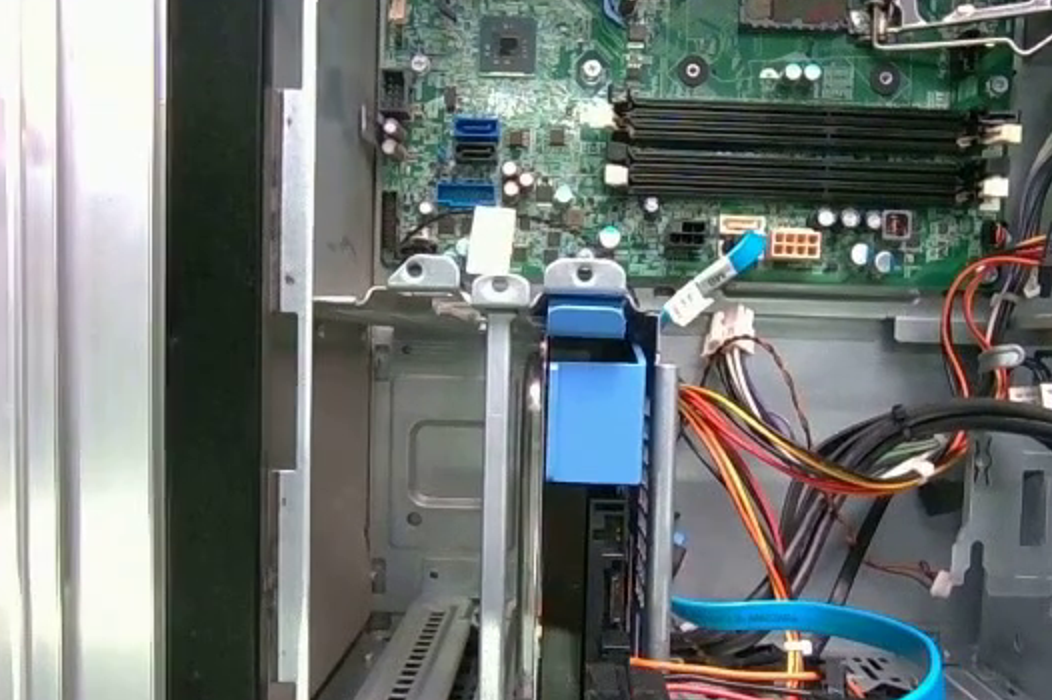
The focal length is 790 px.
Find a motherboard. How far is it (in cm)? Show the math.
Location: (657, 81)
Edges: (381, 90), (1009, 99)
Apparent size = sqrt((1009 - 381)^2 + (99 - 90)^2) = 628 px
Real size ≈ 24.6 cm
Depth = focal length * real size / apparent size = 790 * 24.6 / 628 = 30.9 cm
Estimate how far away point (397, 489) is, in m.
0.329
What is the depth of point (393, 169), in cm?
30.9
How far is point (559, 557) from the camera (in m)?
0.179
